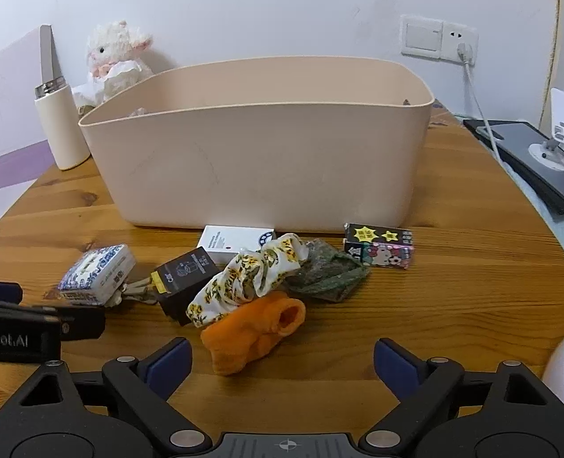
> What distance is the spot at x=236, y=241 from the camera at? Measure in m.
0.260 m
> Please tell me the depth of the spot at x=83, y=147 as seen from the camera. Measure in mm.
475 mm
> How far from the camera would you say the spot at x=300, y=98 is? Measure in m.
0.384 m
